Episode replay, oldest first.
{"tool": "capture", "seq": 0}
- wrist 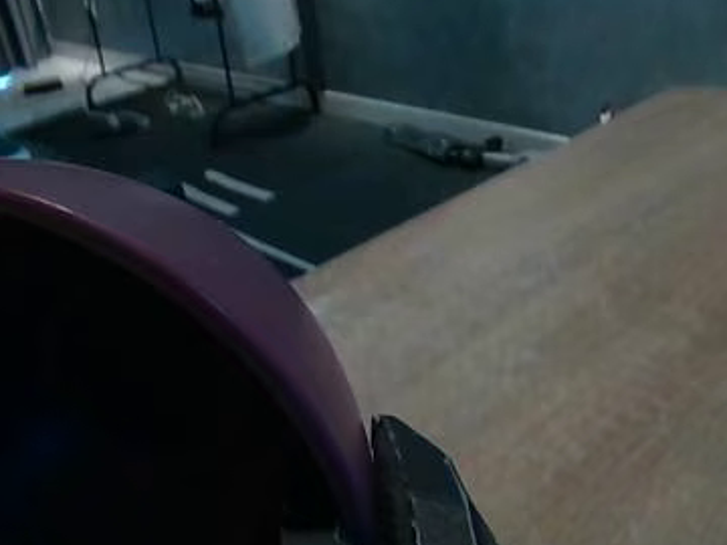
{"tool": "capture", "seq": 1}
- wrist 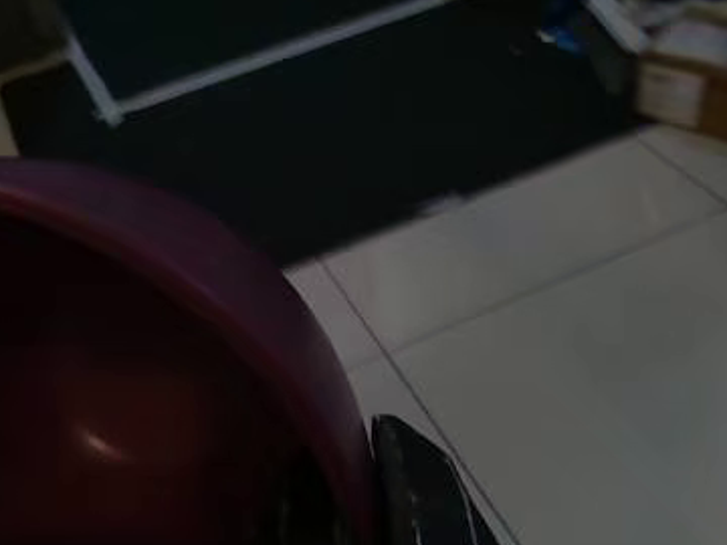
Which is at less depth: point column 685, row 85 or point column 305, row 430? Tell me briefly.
It's point column 305, row 430.
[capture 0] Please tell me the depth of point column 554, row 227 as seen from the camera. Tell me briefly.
542 millimeters, roughly.
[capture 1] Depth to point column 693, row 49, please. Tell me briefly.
That's 1336 millimeters.
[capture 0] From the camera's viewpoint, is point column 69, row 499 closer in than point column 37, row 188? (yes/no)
no
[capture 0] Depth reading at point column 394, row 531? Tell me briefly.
78 millimeters from the camera.
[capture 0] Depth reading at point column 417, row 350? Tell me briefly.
Roughly 424 millimeters.
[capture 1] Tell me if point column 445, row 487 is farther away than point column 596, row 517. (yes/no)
no
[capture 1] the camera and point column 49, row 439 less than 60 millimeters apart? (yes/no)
no
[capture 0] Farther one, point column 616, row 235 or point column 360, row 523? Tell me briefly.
My answer is point column 616, row 235.
